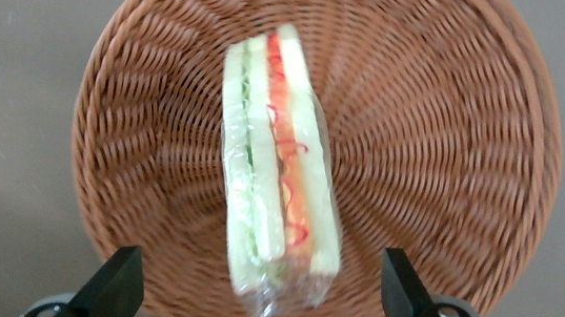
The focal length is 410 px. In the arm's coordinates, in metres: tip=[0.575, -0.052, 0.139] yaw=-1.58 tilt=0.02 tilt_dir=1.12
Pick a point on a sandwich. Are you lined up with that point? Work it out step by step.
Sandwich: pixel (276, 170)
Going straight down, the gripper lands at: (267, 239)
Gap right in the image ≈ 0.003 m
Gap up in the image ≈ 0.025 m
Image right, in the arm's axes = (cos(yaw), sin(yaw)) = (cos(-1.58), sin(-1.58)) = (-0.009, -1.000)
Image up, in the arm's axes = (-sin(yaw), cos(yaw)) = (1.000, -0.009)
Move = gap right × image right + gap up × image up = 0.003 × (-0.009, -1.000) + 0.025 × (1.000, -0.009) = (0.025, -0.003) m
Target = tip + move = (0.575, -0.052) + (0.025, -0.003) = (0.600, -0.055) m
Length of the move = √(0.025² + (-0.003)²) = 0.025 m
Lined up (within 0.02 m)? 0.025 ≥ 0.02, so no
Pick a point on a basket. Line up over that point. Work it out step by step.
Basket: pixel (428, 119)
Going straight down, the gripper lands at: (267, 239)
Gap right in the image ≈ 0.102 m
Gap up in the image ≈ 0.036 m
Image right, in the arm's axes = (cos(yaw), sin(yaw)) = (cos(-1.58), sin(-1.58)) = (-0.009, -1.000)
Image up, in the arm's axes = (-sin(yaw), cos(yaw)) = (1.000, -0.009)
Move = gap right × image right + gap up × image up = 0.102 × (-0.009, -1.000) + 0.036 × (1.000, -0.009) = (0.035, -0.102) m
Target = tip + move = (0.575, -0.052) + (0.035, -0.102) = (0.610, -0.154) m
Length of the move = √(0.035² + (-0.102)²) = 0.108 m
Lined up to begin with (within 0.02 m)? 0.108 ≥ 0.02, so no
